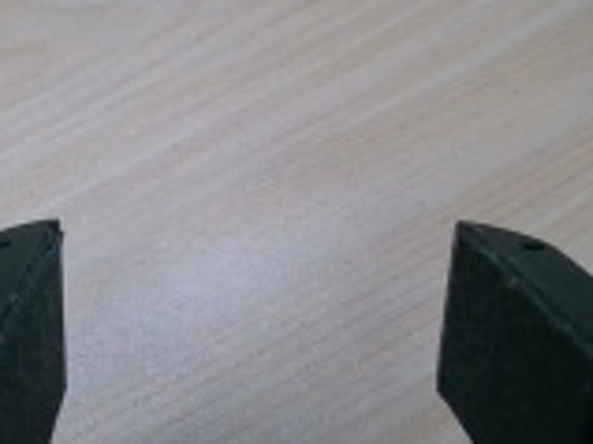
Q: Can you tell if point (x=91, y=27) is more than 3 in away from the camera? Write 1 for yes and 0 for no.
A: 1
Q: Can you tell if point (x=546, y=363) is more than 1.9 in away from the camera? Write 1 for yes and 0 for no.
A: 1
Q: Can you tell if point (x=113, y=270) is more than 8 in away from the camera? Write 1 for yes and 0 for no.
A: 0
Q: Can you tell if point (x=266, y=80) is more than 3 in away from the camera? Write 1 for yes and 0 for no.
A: 1
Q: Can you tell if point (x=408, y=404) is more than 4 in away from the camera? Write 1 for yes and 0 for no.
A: 1
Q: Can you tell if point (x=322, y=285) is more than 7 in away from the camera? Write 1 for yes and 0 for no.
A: 0
